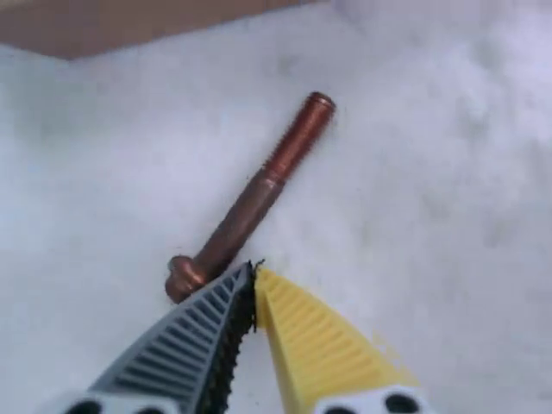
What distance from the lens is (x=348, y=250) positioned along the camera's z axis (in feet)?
0.47

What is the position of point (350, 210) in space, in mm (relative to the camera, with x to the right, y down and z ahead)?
(28, 1, 143)

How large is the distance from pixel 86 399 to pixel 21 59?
11.9cm

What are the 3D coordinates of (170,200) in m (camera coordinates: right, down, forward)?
(-0.038, -0.003, 0.140)

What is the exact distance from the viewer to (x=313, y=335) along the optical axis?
3.91 inches

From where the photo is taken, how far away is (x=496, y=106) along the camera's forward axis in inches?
5.47

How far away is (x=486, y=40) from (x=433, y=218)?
0.211 ft

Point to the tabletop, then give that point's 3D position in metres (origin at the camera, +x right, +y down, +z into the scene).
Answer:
(431,172), at (0.057, -0.013, 0.142)

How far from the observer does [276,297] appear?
11.5 cm

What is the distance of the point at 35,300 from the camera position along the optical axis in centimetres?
14.5

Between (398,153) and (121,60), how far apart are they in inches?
4.03

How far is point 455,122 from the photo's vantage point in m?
0.14

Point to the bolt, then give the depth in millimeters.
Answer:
(251, 194), 136 millimeters

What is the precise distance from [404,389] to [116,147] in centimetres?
11.5

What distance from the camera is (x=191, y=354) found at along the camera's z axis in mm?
91

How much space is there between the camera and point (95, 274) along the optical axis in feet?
0.47
